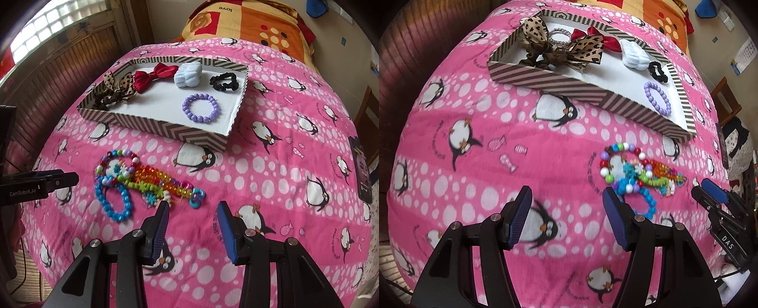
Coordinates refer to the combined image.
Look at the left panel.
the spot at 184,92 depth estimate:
10.2 inches
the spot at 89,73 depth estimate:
16.4 inches
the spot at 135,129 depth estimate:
8.8 inches
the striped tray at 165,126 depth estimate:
7.1 inches
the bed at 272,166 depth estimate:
7.0 inches
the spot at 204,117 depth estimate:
8.3 inches
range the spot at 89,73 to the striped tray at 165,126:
23.1 inches
